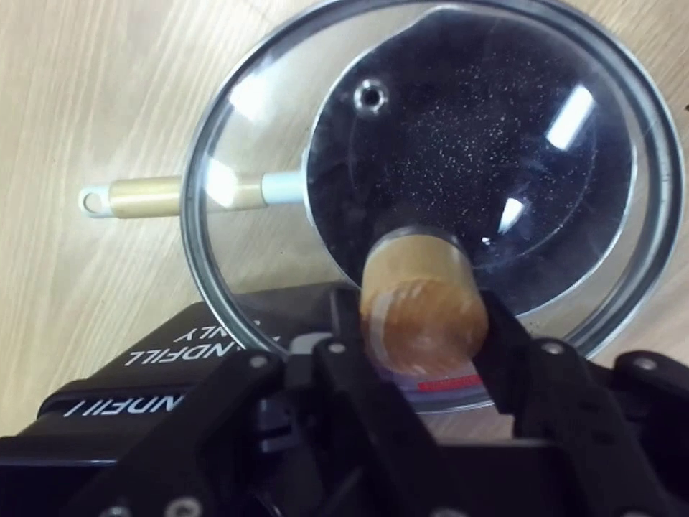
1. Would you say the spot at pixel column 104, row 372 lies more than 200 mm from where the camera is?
yes
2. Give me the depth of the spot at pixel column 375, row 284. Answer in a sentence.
In camera coordinates, the spot at pixel column 375, row 284 has a depth of 158 mm.
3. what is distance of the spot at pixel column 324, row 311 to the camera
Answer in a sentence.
The spot at pixel column 324, row 311 sits 215 mm from the camera.
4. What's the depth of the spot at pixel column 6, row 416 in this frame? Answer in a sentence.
The spot at pixel column 6, row 416 has a depth from the camera of 578 mm.
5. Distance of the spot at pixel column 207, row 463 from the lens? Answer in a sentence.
The distance between the camera and the spot at pixel column 207, row 463 comes out to 89 mm.
